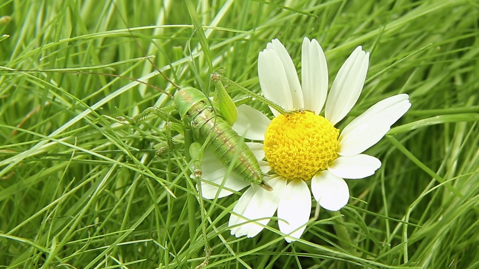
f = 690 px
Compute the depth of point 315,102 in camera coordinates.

approximately 11.6 centimeters

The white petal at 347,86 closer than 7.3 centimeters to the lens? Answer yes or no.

no

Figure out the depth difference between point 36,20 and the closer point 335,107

approximately 4.1 centimeters

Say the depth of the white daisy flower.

approximately 10.8 centimeters

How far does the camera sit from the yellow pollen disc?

approximately 10.8 centimeters

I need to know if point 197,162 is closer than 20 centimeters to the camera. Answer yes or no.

yes

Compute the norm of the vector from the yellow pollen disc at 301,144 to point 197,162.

approximately 1.7 centimeters

